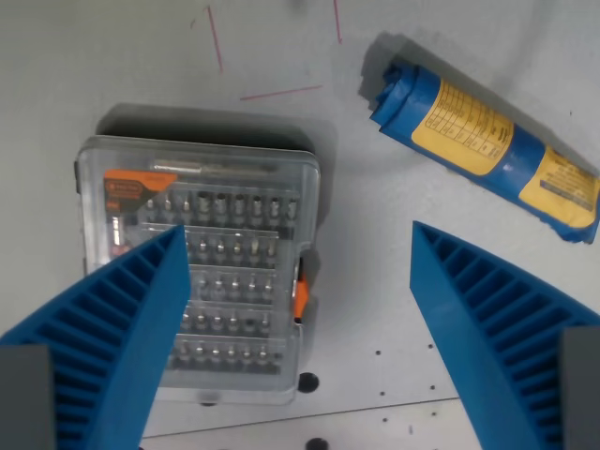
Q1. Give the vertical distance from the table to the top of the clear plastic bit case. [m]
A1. 0.020 m

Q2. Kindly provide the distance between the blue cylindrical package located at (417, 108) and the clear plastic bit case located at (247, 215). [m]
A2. 0.111 m

